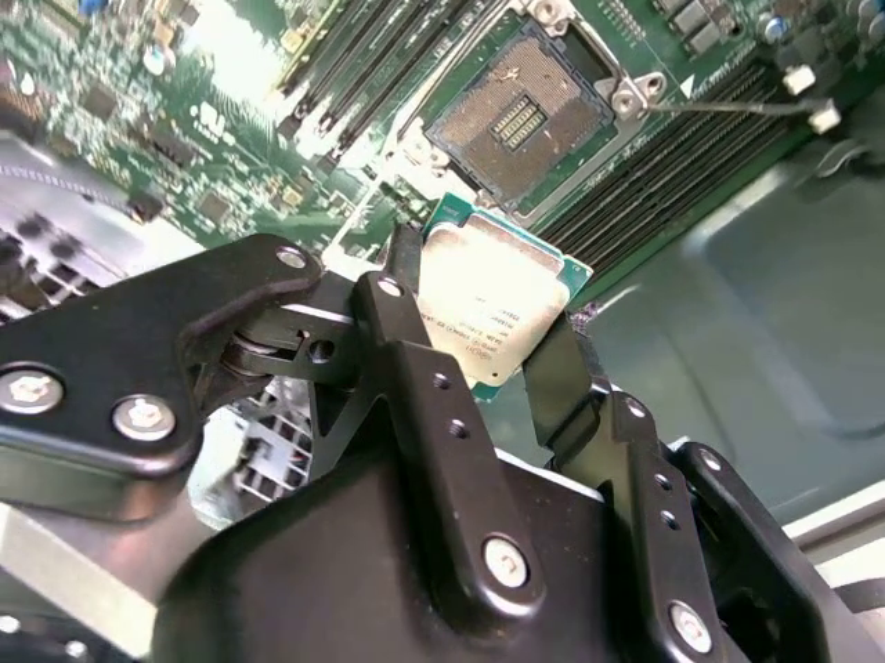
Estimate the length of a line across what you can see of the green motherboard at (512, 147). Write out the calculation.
Physical size: about 33.0 cm
Endpoints: (49, 147), (795, 147)
Size in the image = 795 - 49 = 746 px
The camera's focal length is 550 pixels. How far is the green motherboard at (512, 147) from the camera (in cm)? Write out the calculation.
Distance = focal length * physical size / size in the image = 550 * 33.0 / 746 = 24.3 cm
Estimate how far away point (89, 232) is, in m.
0.274
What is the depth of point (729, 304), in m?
0.209
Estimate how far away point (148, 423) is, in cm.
6.0
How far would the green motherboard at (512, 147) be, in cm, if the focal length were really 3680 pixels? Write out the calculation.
Distance = focal length * physical size / size in the image = 3680 * 33.0 / 746 = 162.8 cm
